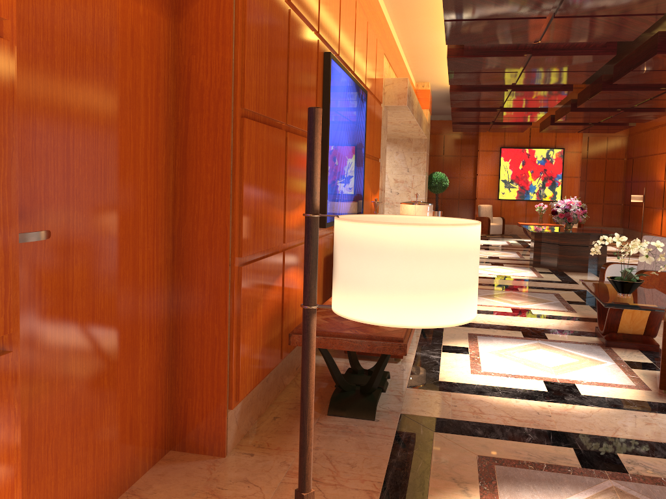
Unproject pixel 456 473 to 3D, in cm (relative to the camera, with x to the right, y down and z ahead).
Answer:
(65, 130, 303)

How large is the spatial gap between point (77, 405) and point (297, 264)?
2.07 metres

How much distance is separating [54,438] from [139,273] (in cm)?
83

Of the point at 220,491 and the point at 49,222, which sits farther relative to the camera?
the point at 220,491

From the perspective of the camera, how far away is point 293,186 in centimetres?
404

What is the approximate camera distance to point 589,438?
350 centimetres

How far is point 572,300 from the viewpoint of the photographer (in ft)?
26.0

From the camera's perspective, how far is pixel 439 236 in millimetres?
1049

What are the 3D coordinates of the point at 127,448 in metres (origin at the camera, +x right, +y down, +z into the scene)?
(-0.99, 1.07, 2.77)

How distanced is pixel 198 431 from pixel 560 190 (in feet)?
57.9

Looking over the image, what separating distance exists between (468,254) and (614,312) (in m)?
5.11

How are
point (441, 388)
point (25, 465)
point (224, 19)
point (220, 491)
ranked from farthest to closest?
point (441, 388)
point (224, 19)
point (220, 491)
point (25, 465)

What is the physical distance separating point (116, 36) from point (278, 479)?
226 centimetres

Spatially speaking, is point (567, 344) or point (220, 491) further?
point (567, 344)

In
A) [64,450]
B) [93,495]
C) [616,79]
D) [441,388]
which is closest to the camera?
[64,450]

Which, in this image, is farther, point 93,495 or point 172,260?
point 172,260

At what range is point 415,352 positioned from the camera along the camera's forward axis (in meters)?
5.22

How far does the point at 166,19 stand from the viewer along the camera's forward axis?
295cm

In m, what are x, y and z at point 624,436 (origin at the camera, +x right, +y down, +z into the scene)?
(1.79, 1.30, 3.55)

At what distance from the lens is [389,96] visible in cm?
894

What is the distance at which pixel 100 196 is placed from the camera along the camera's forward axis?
8.10 feet

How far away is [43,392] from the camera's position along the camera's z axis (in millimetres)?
2178

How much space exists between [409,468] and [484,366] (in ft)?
6.52
